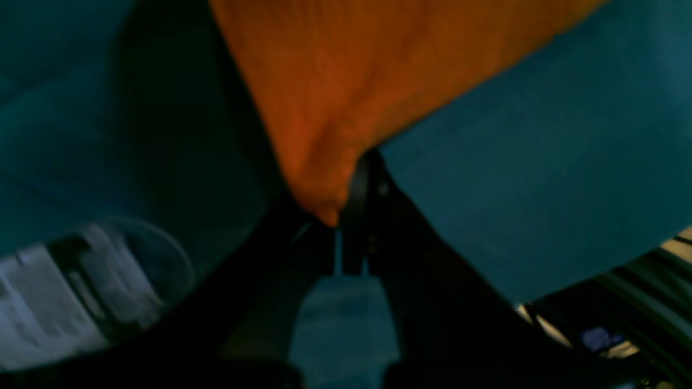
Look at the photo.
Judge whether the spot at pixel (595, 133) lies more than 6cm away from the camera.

Yes

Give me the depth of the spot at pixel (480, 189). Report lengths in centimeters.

12.3cm

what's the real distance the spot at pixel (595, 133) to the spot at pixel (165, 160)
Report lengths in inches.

6.6in

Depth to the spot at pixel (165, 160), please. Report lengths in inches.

4.1in

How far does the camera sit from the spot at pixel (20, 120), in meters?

0.095m

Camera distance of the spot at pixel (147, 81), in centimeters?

9.6cm

